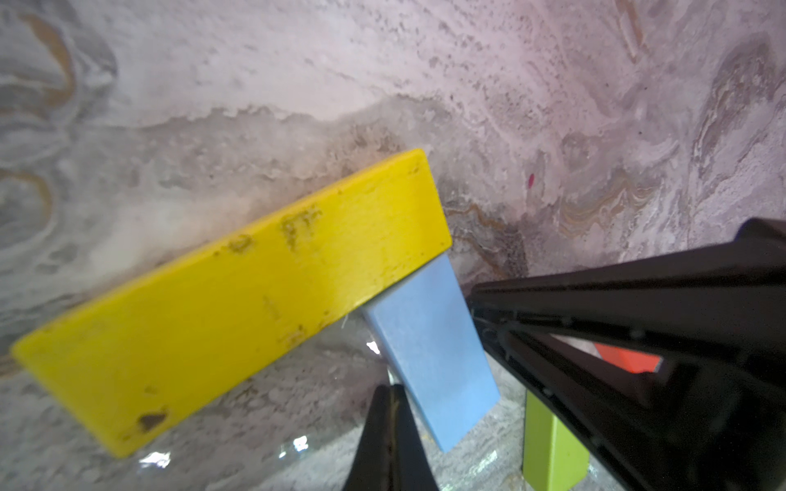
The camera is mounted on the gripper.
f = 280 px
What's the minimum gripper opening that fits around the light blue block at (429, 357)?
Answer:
~2.9 centimeters
